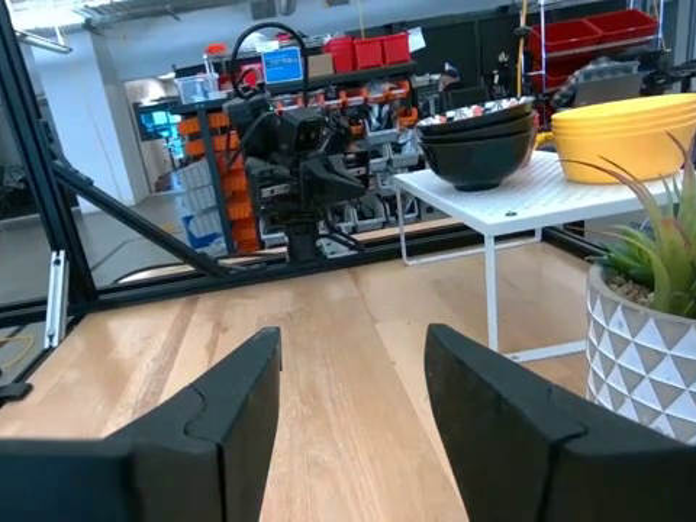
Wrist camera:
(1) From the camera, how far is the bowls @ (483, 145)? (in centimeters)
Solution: 46.4 cm
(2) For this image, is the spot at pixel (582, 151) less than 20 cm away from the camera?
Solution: no
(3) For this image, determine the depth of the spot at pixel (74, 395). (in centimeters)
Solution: 48.1 cm
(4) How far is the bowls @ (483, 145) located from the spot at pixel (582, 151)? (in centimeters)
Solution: 8.7 cm
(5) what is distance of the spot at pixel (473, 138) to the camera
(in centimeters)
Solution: 46.4 cm
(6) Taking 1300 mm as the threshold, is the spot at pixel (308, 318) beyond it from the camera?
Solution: no
